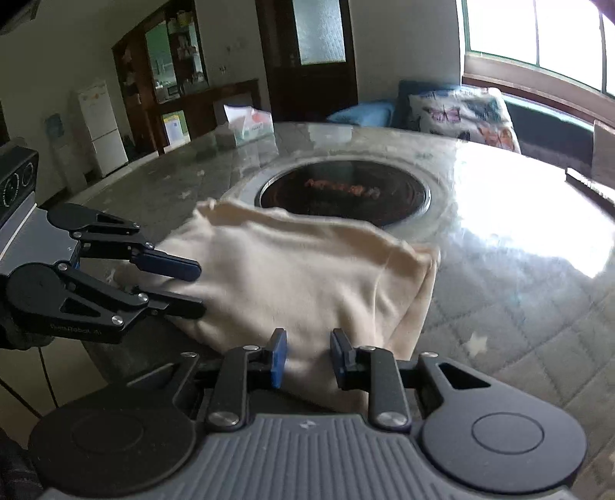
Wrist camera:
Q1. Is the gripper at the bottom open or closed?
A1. Partly open

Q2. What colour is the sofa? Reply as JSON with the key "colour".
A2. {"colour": "blue"}

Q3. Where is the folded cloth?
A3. The folded cloth is on the table, in front of the black disc.

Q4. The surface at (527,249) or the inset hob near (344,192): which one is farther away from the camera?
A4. the inset hob near (344,192)

